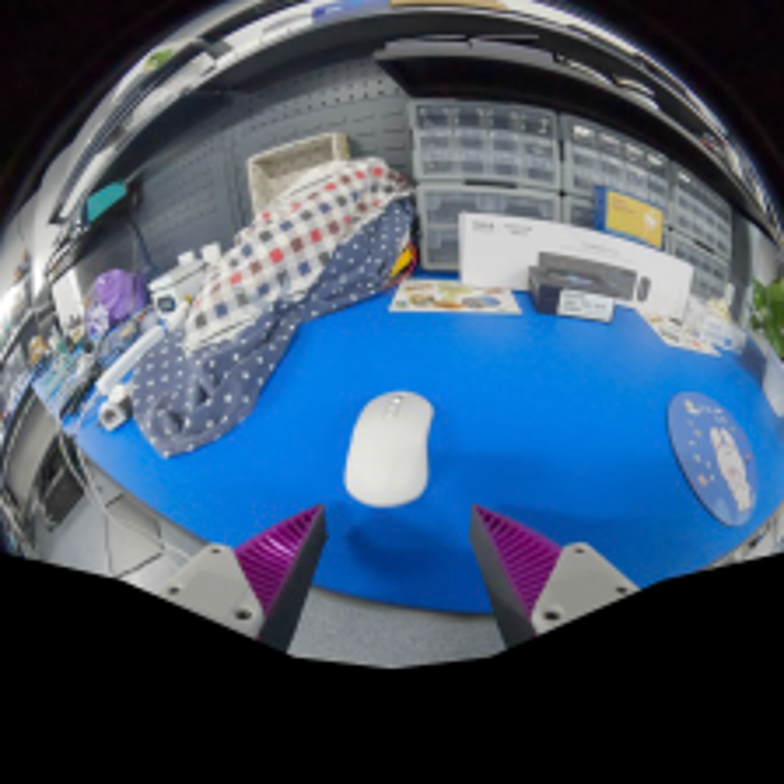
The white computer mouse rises 3.1 centimetres from the table.
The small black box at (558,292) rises 5.3 centimetres from the table.
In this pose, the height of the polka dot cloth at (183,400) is 12.8 centimetres.
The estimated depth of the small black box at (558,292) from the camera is 40.6 centimetres.
